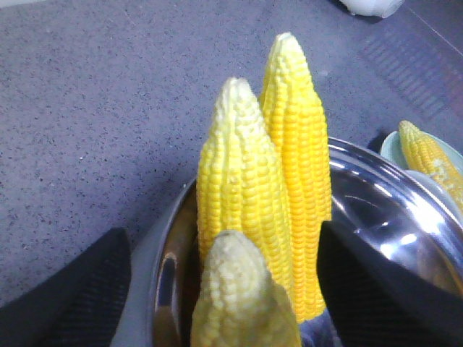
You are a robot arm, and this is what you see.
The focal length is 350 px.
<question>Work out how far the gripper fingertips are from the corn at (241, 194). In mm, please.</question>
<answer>Approx. 38 millimetres</answer>
